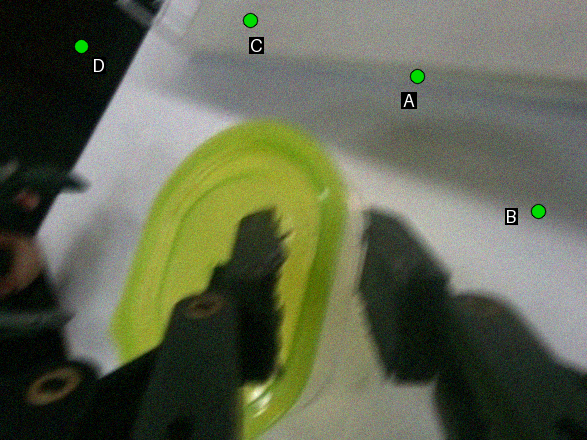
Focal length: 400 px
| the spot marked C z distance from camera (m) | 0.261 |
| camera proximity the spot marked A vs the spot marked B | spot marked B |
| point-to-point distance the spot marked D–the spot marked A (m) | 1.188 |
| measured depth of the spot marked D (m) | 1.079 |
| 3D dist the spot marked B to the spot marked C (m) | 0.213 |
